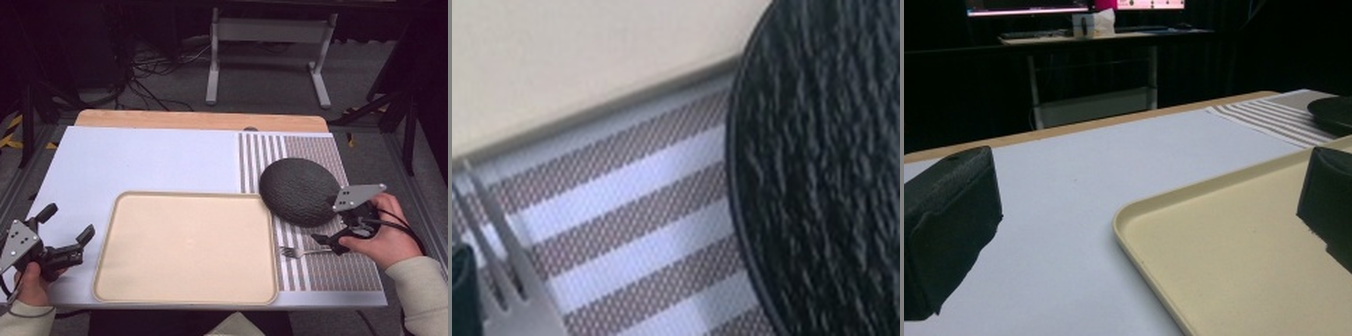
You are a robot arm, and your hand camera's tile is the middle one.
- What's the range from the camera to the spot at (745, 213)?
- 18.2 centimetres
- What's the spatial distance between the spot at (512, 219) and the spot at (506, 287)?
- 2.1 centimetres
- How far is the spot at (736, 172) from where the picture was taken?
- 18.7 centimetres
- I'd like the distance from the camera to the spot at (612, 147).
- 21.2 centimetres
